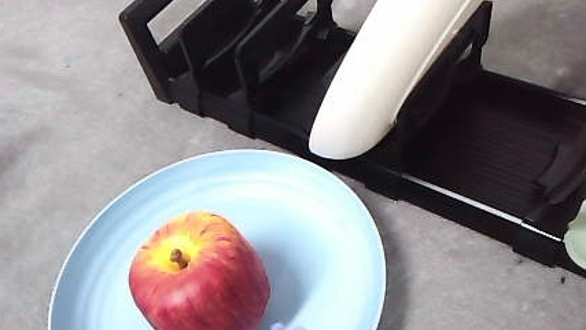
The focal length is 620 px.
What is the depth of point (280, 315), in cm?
36.5
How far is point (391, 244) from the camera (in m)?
0.382
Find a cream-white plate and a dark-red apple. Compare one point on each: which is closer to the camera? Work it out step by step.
Cream-white plate: pixel (422, 17), depth ≈ 26.0 cm
Dark-red apple: pixel (198, 282), depth ≈ 30.3 cm
Comparison: 26.0 < 30.3
Closer: cream-white plate
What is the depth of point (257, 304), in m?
0.329
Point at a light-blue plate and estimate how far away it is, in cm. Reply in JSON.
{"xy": [314, 231], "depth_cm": 38.8}
